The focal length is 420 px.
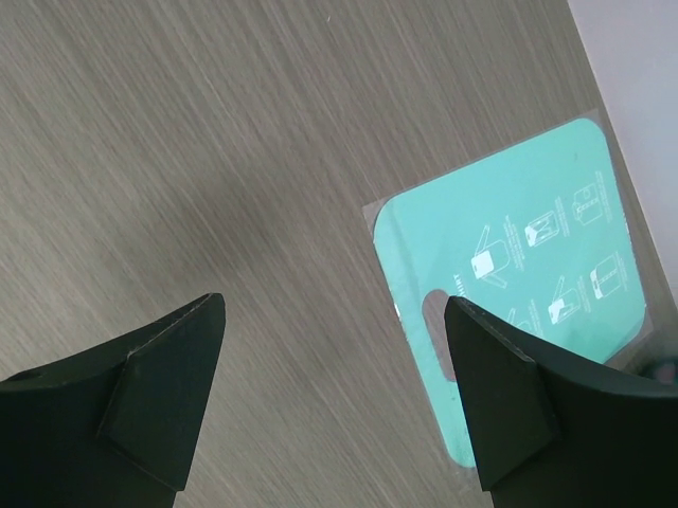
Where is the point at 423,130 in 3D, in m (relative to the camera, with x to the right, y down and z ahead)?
(0.067, -0.100, 0.337)

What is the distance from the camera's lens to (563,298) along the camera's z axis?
409 mm

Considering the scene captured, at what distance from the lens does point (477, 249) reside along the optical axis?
1.187 ft

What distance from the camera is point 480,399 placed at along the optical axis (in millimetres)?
112

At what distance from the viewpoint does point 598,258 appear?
43.1 centimetres

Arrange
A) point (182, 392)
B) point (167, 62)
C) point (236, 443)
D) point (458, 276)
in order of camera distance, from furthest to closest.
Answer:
point (458, 276) → point (236, 443) → point (167, 62) → point (182, 392)

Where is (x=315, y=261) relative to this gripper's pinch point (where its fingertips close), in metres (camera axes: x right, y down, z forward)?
(-0.015, -0.012, 0.149)

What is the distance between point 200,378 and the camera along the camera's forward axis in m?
0.124

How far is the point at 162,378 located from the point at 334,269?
21.1cm

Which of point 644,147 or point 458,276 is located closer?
point 458,276

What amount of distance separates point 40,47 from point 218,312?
20.3cm

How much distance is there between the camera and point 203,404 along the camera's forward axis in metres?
0.129

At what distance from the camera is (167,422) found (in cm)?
10.2

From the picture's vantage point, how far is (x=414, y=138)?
13.14 inches

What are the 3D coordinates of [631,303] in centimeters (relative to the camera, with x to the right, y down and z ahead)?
(32.4, 5.5, 45.6)

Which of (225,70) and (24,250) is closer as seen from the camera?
(24,250)

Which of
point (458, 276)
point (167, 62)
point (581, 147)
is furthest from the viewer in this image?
point (581, 147)

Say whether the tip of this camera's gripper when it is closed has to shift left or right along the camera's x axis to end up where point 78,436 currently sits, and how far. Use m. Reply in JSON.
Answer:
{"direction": "left", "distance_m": 0.040}

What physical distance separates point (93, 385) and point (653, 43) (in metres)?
0.503

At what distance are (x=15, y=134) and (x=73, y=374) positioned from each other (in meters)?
0.216

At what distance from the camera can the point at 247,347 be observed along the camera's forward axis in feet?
0.914

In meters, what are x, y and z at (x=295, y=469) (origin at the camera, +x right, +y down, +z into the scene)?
(-0.032, 0.154, 0.294)

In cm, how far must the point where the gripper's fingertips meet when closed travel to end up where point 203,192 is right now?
15.5

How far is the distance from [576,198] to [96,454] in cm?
45.4

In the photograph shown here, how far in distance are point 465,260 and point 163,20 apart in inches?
11.15

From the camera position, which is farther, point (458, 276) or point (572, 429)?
point (458, 276)

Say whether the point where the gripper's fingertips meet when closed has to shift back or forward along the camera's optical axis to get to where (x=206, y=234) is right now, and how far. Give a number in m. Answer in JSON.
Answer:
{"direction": "forward", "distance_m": 0.117}
